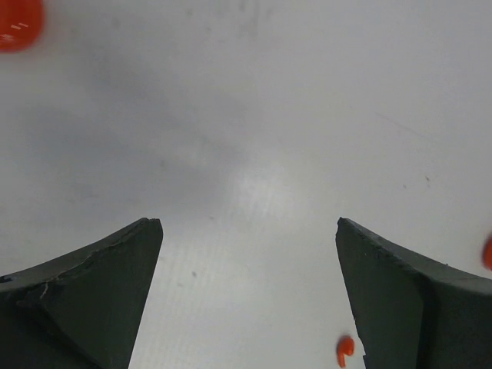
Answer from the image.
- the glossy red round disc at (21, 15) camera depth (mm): 164
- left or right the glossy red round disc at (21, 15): left
